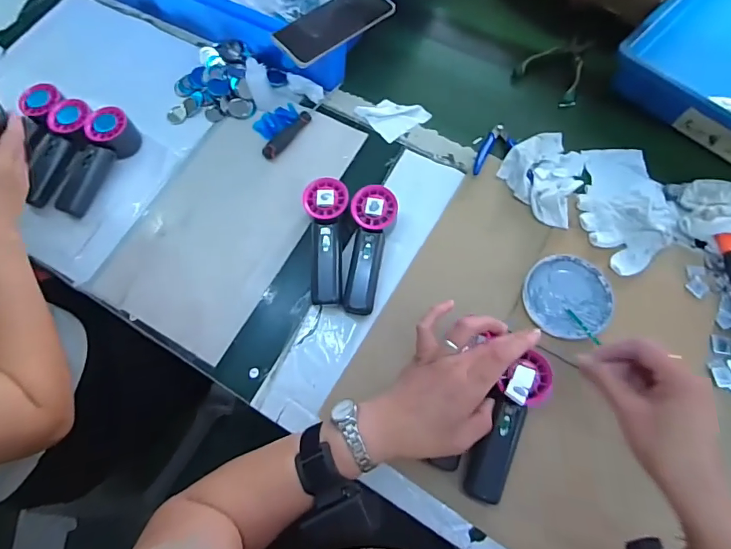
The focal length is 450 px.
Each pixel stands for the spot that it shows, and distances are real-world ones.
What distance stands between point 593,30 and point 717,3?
0.22m

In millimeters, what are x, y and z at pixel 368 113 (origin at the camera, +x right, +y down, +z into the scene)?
(4, -246, 659)

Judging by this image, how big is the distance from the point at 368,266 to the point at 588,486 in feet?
1.09

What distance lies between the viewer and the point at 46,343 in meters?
0.49

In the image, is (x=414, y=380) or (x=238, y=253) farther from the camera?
(x=238, y=253)

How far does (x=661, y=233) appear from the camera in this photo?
1.845 ft

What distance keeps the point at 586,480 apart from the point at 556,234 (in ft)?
0.93

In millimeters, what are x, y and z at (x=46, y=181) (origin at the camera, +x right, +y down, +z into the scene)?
(-453, -134, 625)

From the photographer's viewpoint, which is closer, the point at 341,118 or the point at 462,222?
the point at 462,222

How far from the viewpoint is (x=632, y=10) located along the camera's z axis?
2.155 feet

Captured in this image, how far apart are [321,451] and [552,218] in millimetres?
398

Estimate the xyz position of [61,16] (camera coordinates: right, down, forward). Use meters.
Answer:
(-0.540, -0.459, 0.752)

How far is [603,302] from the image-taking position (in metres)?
0.55

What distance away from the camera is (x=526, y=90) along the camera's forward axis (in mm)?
692

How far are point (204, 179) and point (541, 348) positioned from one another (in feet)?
1.60

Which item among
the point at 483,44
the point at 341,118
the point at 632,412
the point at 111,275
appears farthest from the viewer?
the point at 483,44

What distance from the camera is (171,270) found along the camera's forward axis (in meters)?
0.58

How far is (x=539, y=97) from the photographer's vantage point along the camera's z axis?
692mm

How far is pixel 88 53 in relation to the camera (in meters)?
0.72

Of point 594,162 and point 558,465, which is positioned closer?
point 558,465

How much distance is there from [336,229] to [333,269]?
0.05m

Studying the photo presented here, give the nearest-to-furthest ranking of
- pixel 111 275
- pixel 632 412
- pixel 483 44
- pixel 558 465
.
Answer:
1. pixel 632 412
2. pixel 558 465
3. pixel 111 275
4. pixel 483 44

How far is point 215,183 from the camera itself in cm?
61.3
